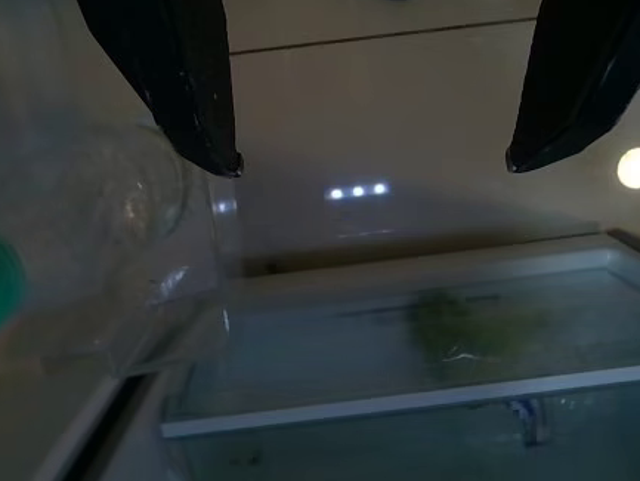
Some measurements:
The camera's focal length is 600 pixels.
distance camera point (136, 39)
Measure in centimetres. Close to 7.2 cm.
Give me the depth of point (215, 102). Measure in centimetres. Close to 9.1 cm.
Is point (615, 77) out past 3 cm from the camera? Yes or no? yes
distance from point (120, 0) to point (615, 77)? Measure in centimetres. Around 6.1 cm.
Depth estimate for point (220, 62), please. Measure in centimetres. It's 9.2 cm away.
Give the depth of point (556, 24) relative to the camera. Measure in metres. It's 0.087 m away.
